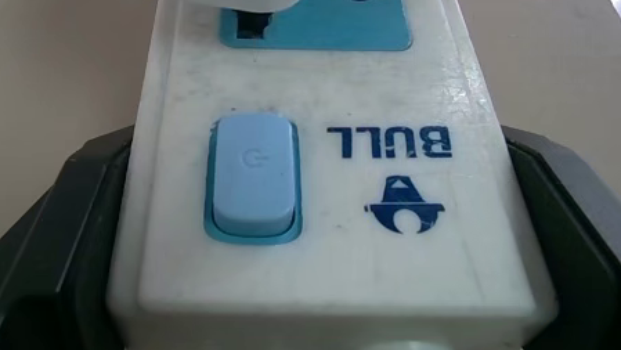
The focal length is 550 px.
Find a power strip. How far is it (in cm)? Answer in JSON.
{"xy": [439, 292], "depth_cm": 6.8}
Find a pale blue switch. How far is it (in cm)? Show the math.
Pixel: (255, 161)
Opposite edges: (210, 176), (298, 176)
Span in pixels = 298 - 210 = 88 px
Real span ~ 1.2 cm
Distance = focal length * real span / span in pixels = 550 * 1.2 / 88 = 7.5 cm
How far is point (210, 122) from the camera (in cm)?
8.5
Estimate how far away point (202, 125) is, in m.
0.084
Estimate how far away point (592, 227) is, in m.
0.065
